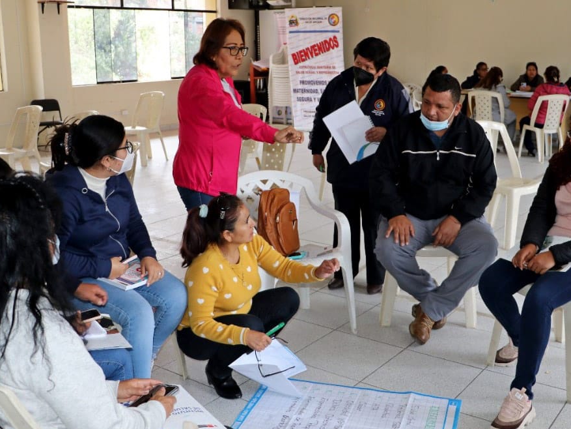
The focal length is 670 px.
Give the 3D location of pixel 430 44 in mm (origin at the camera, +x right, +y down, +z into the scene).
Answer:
(2454, -2866, 11327)

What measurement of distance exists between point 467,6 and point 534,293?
927 centimetres

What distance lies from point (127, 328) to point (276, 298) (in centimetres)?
64

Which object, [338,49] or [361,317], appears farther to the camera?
[338,49]

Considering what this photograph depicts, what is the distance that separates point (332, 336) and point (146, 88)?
8.71 metres

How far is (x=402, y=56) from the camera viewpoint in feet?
38.5

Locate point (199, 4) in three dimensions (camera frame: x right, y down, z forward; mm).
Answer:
(-1528, -3722, 11961)

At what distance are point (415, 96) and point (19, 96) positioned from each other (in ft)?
19.2

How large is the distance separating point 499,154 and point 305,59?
3881 millimetres

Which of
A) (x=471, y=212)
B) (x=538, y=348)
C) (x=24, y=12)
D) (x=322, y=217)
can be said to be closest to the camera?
(x=538, y=348)

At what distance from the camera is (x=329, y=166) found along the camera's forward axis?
3654 millimetres

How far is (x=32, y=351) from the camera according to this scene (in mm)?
1346

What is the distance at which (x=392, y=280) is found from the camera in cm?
325

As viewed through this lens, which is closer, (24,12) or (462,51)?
(24,12)

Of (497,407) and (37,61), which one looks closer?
(497,407)

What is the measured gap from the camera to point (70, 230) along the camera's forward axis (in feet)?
7.91

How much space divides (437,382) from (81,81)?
29.0 ft

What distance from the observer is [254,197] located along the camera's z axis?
136 inches

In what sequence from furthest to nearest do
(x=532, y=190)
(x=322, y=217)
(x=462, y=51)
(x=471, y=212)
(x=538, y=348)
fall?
(x=462, y=51) → (x=322, y=217) → (x=532, y=190) → (x=471, y=212) → (x=538, y=348)

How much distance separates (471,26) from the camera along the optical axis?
10.8 meters

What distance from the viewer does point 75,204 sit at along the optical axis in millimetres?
2424

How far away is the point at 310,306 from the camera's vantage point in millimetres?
3583

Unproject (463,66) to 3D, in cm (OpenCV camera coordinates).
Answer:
(293, -242, 1100)
